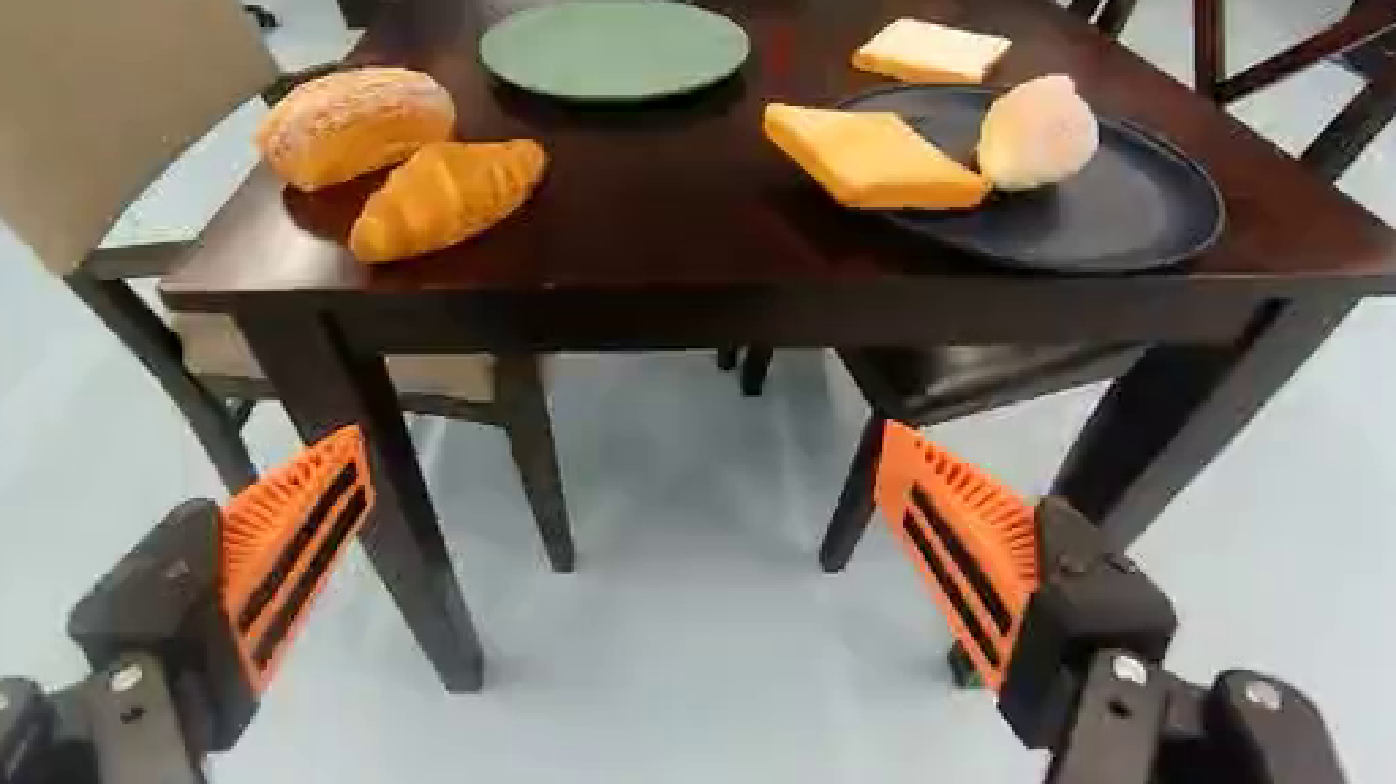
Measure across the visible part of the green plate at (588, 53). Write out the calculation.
Real size ≈ 24.9 cm
Edges: (480, 53), (749, 53)
Size in the image = 749 − 480 = 269 px
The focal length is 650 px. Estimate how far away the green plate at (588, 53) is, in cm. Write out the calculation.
Distance = focal length × real size / size in the image = 650 × 24.9 / 269 = 60.2 cm
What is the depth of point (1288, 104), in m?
2.212
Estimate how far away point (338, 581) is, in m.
0.985
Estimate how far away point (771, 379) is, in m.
1.258
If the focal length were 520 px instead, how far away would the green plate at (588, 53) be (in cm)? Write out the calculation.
Distance = focal length × real size / size in the image = 520 × 24.9 / 269 = 48.1 cm
